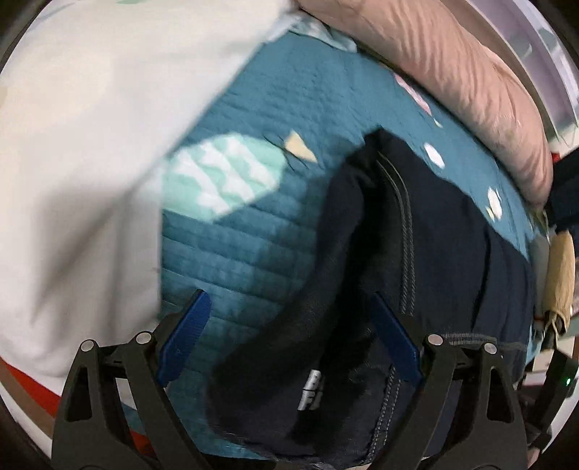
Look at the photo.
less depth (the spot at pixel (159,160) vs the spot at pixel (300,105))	spot at pixel (159,160)
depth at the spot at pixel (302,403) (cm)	9.2
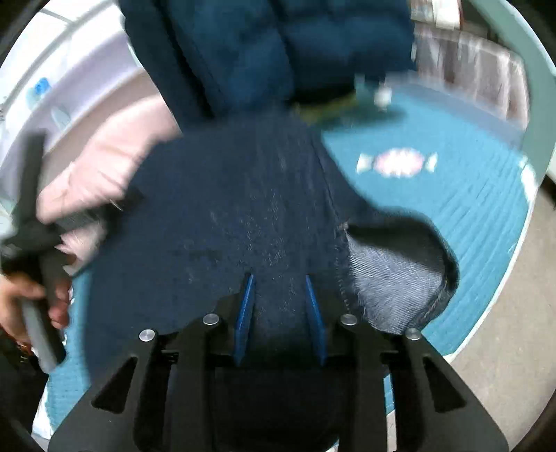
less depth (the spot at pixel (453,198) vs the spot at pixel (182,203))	spot at pixel (182,203)
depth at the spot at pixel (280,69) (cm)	32.8
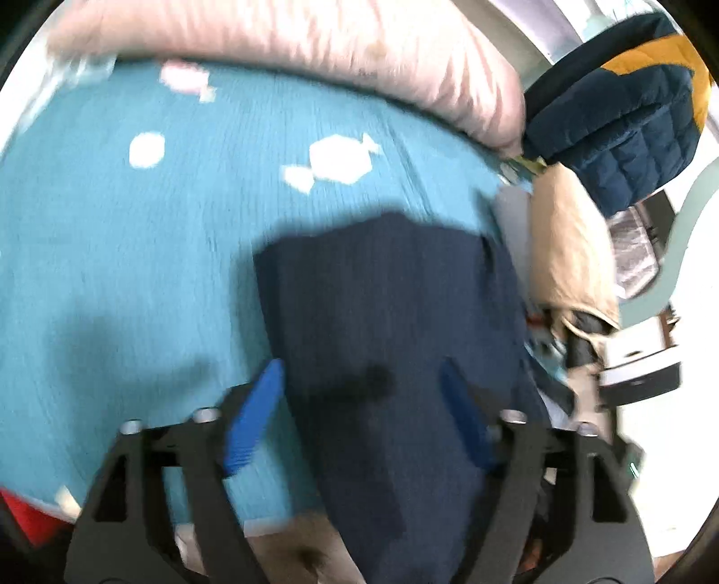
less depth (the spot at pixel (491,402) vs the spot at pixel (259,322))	spot at pixel (491,402)
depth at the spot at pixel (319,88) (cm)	38.8
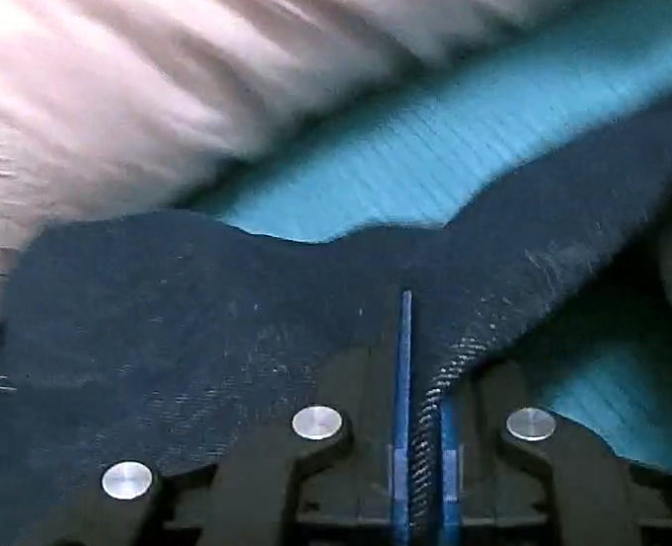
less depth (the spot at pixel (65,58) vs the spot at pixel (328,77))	spot at pixel (65,58)
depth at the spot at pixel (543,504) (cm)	7.3
